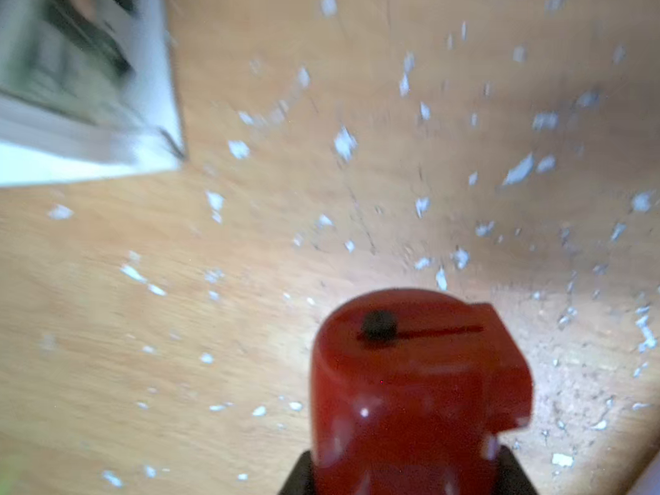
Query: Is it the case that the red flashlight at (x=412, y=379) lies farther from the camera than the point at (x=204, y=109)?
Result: no
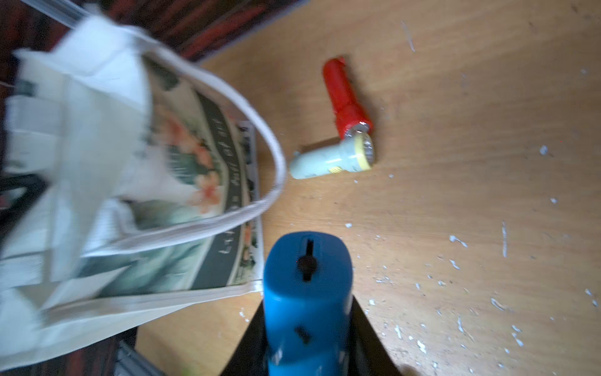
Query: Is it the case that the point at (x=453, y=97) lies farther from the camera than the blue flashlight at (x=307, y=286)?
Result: yes
